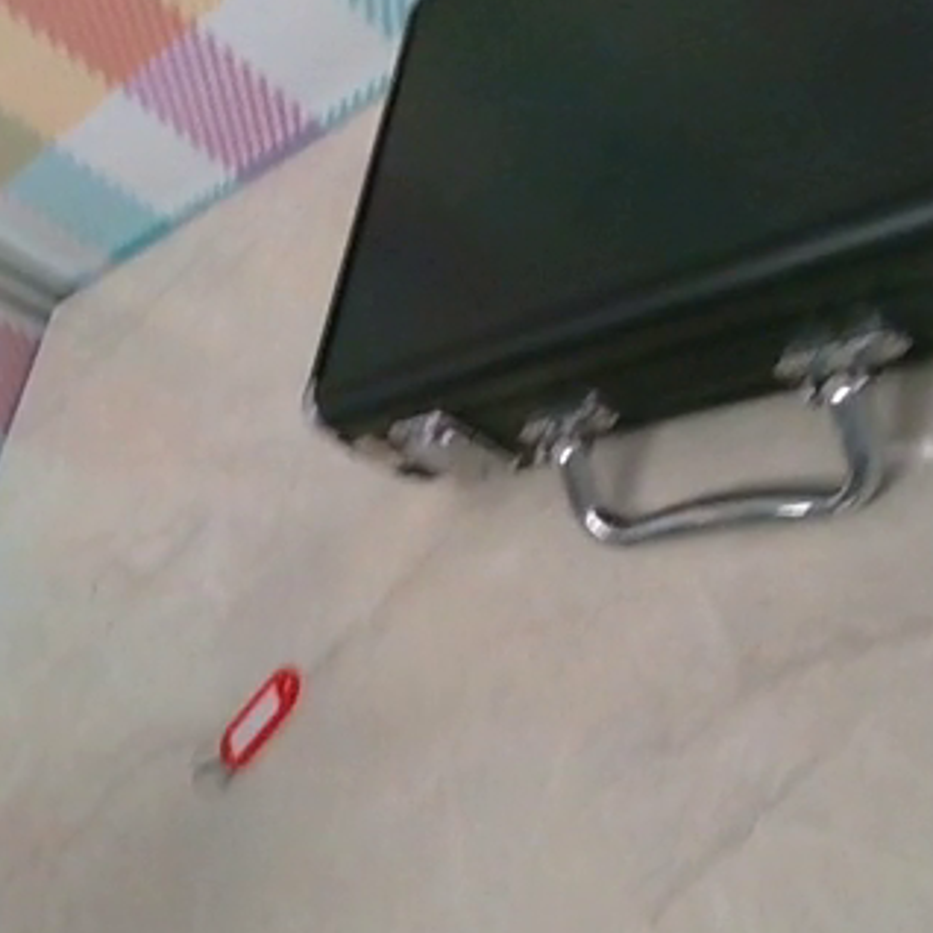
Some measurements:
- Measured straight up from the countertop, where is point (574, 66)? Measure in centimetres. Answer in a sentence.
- Its height is 6.7 cm.
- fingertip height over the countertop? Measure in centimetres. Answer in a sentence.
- The drop is 18.5 cm.
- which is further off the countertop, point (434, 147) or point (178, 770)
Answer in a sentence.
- Point (434, 147) is higher.
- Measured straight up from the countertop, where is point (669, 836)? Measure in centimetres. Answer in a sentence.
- It's 0.0 cm up.
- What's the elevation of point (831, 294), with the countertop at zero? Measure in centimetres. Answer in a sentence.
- It's 5.1 cm up.
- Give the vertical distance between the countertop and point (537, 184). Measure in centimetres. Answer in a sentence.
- It's 6.6 cm up.
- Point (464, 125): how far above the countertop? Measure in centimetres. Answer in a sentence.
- Its height is 6.7 cm.
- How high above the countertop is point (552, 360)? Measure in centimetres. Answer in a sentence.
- It's 5.6 cm up.
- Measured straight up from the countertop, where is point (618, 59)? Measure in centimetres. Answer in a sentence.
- Its height is 6.7 cm.
